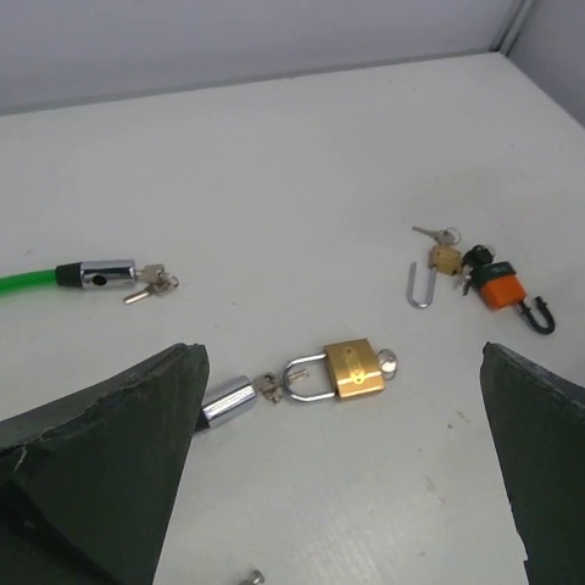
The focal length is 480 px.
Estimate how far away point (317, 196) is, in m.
0.51
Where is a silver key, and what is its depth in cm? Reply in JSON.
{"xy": [449, 237], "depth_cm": 51.2}
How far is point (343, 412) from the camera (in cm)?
38.2
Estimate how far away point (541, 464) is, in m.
0.10
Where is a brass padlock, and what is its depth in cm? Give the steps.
Pixel: (358, 372)
Endpoints: (282, 382), (396, 361)
Size in pixels = √((396 − 282)² + (382 − 361)²) = 116 px
True size ≈ 10.0 cm
Depth = focal length × true size / size in pixels = 480 × 10.0 / 116 = 41.4 cm
